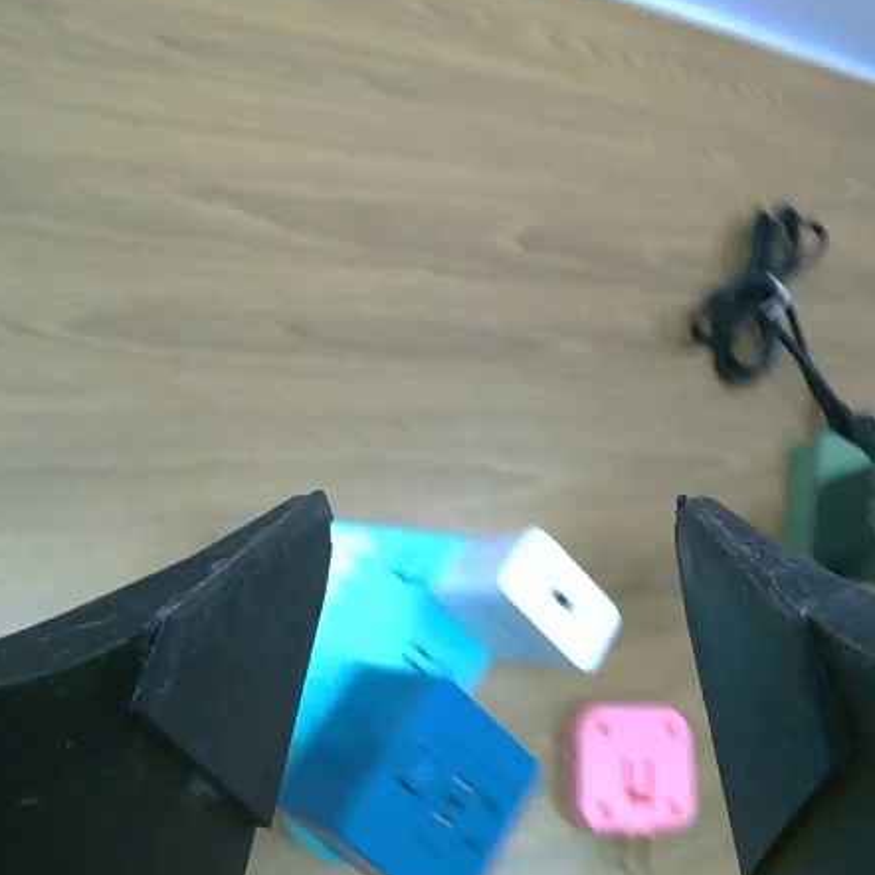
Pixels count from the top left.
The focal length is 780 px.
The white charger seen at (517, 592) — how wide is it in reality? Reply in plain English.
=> Just about 2.7 inches.
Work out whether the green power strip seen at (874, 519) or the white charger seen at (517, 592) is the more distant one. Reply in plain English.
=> The green power strip is the farther one.
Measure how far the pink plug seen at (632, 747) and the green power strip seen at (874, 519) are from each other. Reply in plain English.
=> Roughly 6.9 inches.
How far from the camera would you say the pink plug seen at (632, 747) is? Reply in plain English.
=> The camera is 14.6 inches from the pink plug seen at (632, 747).
